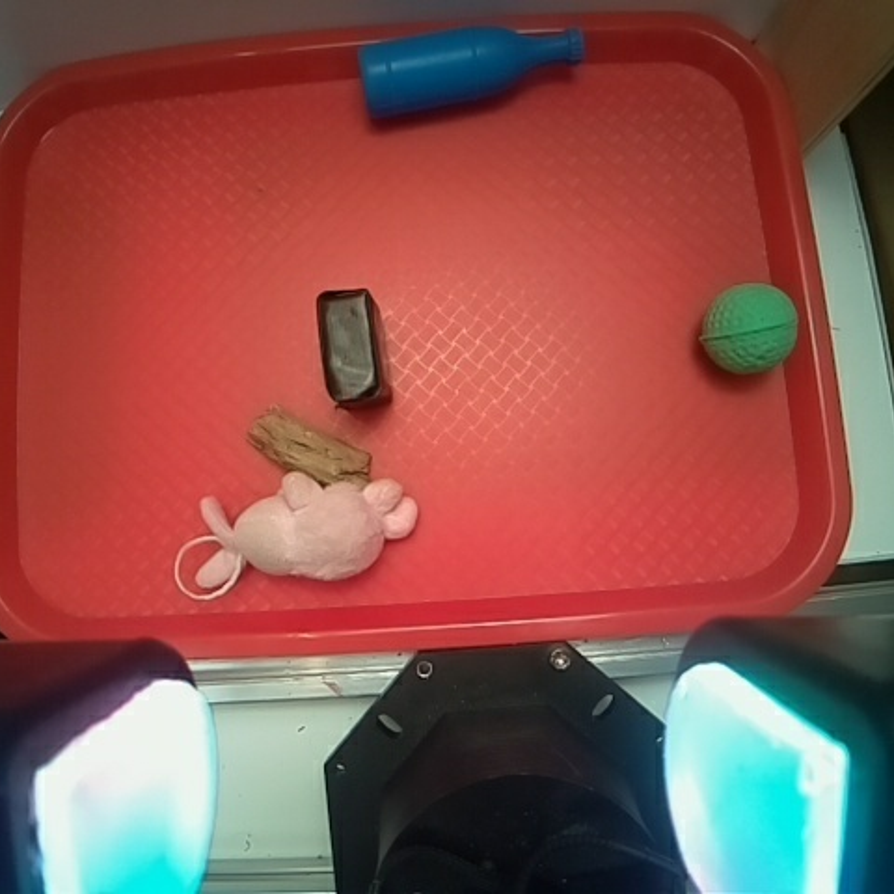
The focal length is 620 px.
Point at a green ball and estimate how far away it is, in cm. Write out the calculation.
Position in the image: (749, 330)
Edge pixels: (701, 329), (798, 329)
Span in the image = 798 - 701 = 97 px
Actual span ~ 4.2 cm
Distance = focal length * actual span / span in the image = 620 * 4.2 / 97 = 26.8 cm
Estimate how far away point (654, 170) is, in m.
0.308
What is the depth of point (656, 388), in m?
0.298
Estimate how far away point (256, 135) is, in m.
0.313
